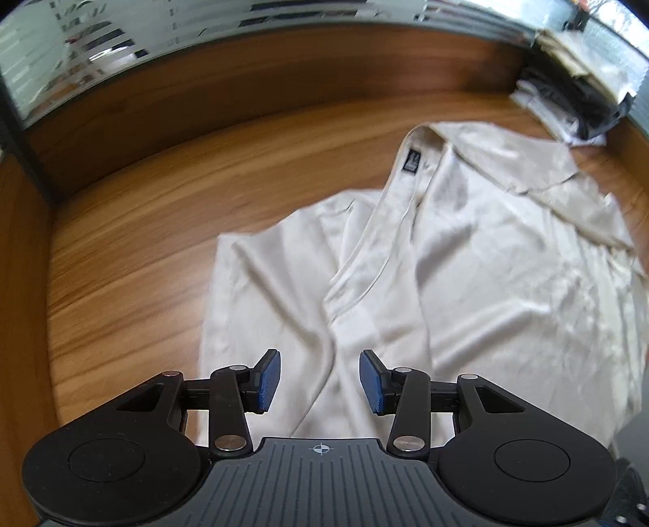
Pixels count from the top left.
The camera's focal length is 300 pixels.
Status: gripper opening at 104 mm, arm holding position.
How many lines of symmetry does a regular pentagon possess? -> A regular pentagon possesses five lines of symmetry.
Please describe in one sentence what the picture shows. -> A black two-fingered gripper is positioned in front of a pale satin garment spread out on a wooden surface, with a small stack of fabric items in the far corner and striped glass panels behind.
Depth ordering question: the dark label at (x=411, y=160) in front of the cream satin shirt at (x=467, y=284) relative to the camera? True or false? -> false
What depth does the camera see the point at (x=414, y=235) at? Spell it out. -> twenty-six centimetres
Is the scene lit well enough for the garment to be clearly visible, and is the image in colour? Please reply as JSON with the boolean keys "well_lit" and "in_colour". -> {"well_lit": true, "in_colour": true}
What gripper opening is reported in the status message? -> 104 mm
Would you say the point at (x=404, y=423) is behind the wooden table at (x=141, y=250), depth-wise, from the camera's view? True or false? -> false
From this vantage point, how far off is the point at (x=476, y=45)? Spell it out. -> thirty-six centimetres
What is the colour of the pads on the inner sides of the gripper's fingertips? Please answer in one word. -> Blue
